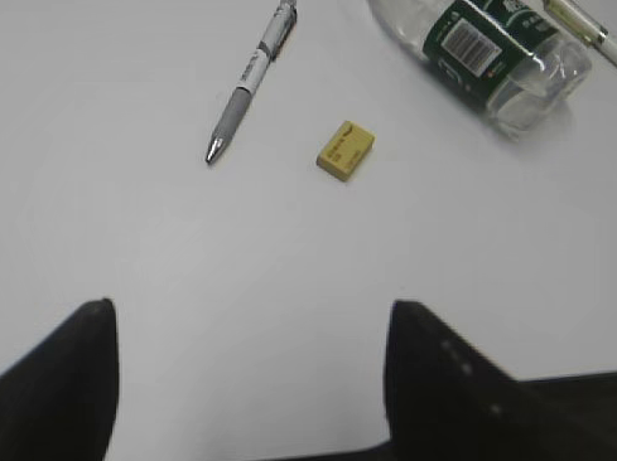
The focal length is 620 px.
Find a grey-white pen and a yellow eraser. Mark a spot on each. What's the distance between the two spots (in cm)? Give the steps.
Grey-white pen: at (284, 18), depth ~ 41.6 cm
Yellow eraser: at (341, 156), depth ~ 36.8 cm
Offset across the image ~ 9.9 cm
Depth offset = 41.6 - 36.8 = 4.8 cm
Straight-line distance = sqrt(offset across the image**2 + depth offset**2) = sqrt(9.9**2 + 4.8**2) = 11.0 cm
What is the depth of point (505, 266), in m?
0.348
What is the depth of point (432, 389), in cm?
9.4
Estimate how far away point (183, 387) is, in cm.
31.6
